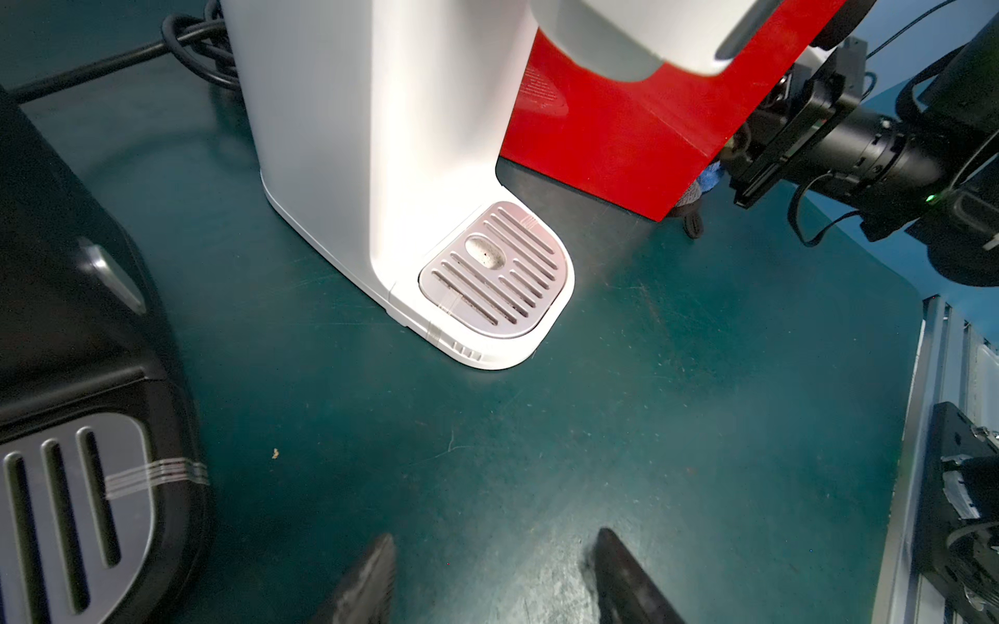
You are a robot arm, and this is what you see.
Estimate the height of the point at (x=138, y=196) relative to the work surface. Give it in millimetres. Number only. 0
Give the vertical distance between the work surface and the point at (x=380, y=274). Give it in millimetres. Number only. 21
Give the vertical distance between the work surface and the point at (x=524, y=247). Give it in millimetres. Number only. 20
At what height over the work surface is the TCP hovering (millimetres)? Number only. 80
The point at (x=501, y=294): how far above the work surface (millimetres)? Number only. 18
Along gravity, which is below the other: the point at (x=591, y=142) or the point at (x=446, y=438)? point at (x=446, y=438)
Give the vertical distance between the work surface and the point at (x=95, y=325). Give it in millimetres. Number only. 41
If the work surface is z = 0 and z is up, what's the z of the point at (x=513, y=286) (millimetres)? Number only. 19
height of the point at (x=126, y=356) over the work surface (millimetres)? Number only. 25
